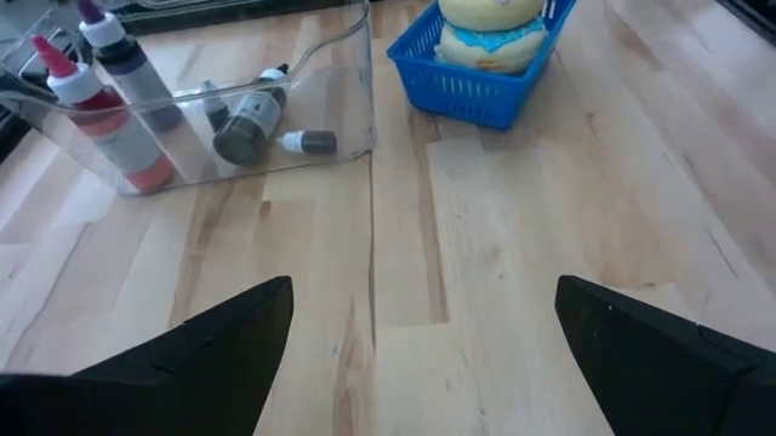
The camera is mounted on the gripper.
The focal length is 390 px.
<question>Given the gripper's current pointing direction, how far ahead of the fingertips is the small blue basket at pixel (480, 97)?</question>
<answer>8.5 in</answer>
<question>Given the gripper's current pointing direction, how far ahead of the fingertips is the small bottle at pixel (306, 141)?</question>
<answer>8.2 in</answer>
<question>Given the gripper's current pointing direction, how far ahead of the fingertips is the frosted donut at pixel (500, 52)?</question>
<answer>8.6 in</answer>
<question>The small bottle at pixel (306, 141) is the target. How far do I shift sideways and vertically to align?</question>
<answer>3.0 in left, then 0.4 in up</answer>
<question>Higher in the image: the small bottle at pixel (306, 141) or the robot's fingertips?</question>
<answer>the small bottle at pixel (306, 141)</answer>
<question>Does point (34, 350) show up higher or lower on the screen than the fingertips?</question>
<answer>lower</answer>
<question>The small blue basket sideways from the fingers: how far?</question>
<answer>2.2 in right</answer>
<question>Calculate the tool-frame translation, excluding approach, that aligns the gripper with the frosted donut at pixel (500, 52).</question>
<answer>2.7 in right, then 2.9 in up</answer>
